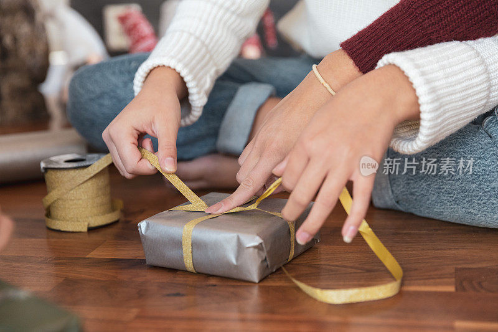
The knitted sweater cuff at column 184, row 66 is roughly 87 mm across.
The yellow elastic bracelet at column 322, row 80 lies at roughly 616 mm from the camera.
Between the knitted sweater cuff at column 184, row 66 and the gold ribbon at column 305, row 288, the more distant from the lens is the knitted sweater cuff.
